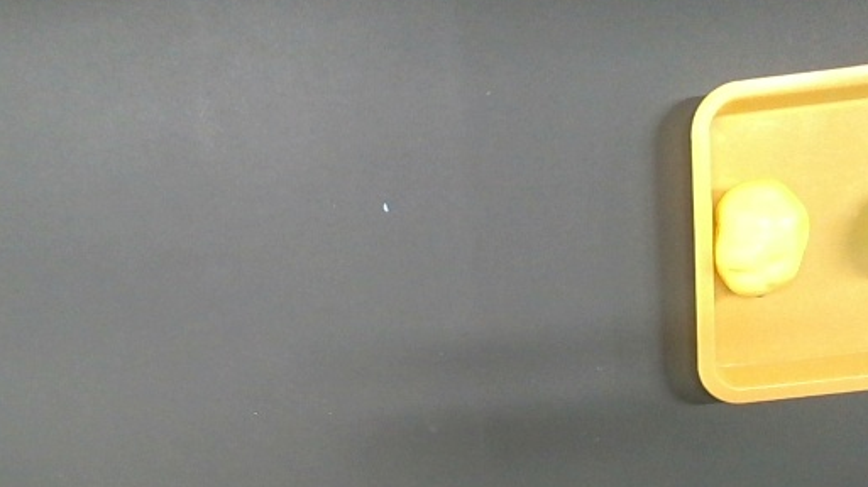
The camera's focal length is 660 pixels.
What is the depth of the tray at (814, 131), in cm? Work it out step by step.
Real span: about 26.2 cm
Edges: (791, 75), (791, 396)
Apparent span = 396 - 75 = 321 px
Distance from the camera = focal length * real span / apparent span = 660 * 26.2 / 321 = 53.9 cm
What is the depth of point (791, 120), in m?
0.534
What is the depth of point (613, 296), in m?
0.564
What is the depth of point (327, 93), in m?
0.540
